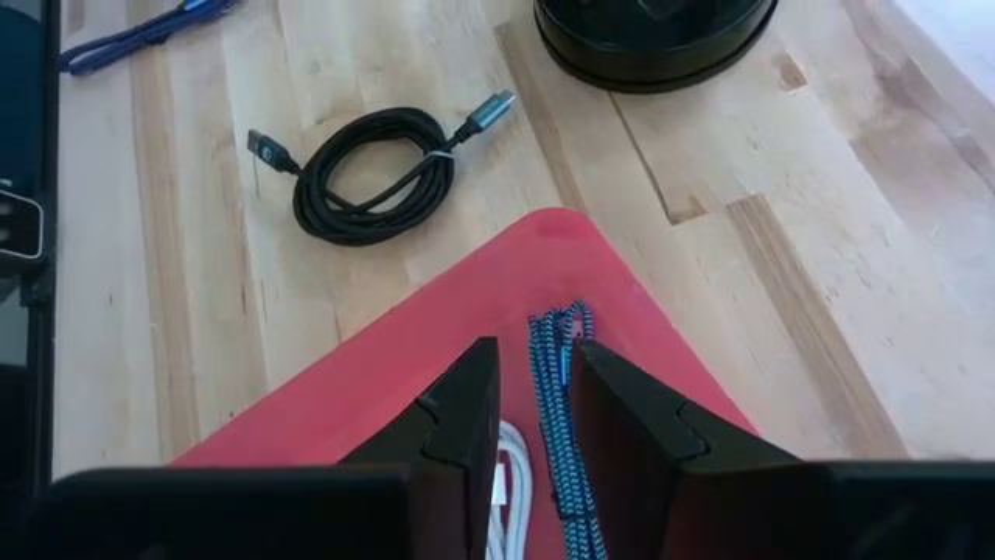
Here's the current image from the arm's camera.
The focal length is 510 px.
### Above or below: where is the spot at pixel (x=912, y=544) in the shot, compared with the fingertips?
below

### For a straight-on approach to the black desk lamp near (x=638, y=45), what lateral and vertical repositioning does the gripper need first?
5.7 centimeters to the right, then 7.4 centimeters up

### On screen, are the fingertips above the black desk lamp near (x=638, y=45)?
no

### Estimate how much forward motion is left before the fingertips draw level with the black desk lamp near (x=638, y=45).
17.3 centimeters

